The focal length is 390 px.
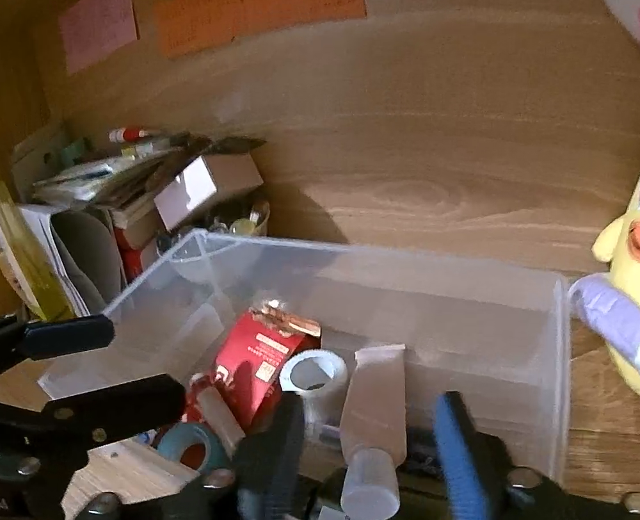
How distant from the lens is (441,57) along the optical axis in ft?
0.816

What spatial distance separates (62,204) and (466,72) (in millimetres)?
339

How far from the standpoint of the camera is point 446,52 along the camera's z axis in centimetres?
24.5

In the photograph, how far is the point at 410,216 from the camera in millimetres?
330

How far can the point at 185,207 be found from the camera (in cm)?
32.3

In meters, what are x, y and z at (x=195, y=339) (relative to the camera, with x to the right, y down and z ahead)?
(-0.097, 0.058, 0.290)

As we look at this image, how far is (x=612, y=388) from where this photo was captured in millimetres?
190

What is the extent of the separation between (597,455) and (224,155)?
0.350 meters

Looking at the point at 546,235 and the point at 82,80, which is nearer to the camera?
the point at 546,235

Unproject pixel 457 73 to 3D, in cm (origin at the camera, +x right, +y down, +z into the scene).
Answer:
(9.3, -13.7, 25.1)

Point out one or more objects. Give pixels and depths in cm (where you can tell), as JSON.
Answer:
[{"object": "clear plastic bin", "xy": [560, 368]}, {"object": "white tape roll", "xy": [314, 374], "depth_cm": 22.6}, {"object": "red packet", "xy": [247, 368], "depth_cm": 23.9}, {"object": "pinkish tube", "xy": [375, 426], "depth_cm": 16.4}, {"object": "blue tape roll", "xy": [192, 448], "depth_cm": 19.9}]

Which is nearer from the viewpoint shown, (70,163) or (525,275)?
(525,275)

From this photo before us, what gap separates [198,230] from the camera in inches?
11.47

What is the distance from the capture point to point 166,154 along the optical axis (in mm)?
336

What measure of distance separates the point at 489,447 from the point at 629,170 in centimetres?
26.2

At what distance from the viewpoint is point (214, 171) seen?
12.22 inches

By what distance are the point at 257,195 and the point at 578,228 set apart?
28.4cm

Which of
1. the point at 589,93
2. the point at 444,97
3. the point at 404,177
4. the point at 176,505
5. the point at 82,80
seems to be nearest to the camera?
the point at 176,505
